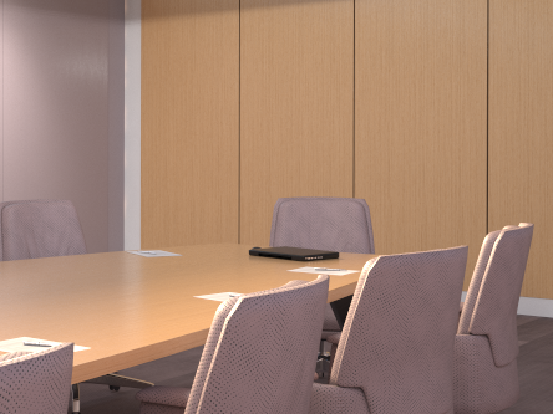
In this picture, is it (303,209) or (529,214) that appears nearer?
(303,209)

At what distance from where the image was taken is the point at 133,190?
10.1 metres

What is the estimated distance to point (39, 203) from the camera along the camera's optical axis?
5290 millimetres

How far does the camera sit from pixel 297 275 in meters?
4.14

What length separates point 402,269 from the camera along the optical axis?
3.00 m

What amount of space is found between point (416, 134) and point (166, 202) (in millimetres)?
2475

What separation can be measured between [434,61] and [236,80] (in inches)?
70.7

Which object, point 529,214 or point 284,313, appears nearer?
point 284,313

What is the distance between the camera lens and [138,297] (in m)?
3.49

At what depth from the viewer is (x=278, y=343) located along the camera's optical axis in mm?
2239

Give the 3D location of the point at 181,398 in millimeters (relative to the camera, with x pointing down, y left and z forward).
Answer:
(471, 236, 2739)

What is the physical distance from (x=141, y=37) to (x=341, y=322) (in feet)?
19.1

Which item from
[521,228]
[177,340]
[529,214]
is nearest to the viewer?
[177,340]

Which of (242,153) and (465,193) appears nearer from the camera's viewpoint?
(465,193)

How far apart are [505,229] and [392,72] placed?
4.82 m

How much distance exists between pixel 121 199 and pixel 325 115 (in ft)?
7.36

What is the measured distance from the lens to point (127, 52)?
32.9 ft

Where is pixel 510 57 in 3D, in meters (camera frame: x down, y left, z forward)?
(-1.08, -1.67, 8.17)

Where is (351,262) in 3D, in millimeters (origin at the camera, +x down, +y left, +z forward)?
(226, -301, 4587)

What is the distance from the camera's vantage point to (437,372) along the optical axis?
3.22 m

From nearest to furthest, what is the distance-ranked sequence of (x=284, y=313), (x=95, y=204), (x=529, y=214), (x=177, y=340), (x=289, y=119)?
(x=284, y=313) → (x=177, y=340) → (x=529, y=214) → (x=289, y=119) → (x=95, y=204)

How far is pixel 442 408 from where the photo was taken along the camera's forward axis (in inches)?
127

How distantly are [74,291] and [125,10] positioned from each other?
22.3 feet
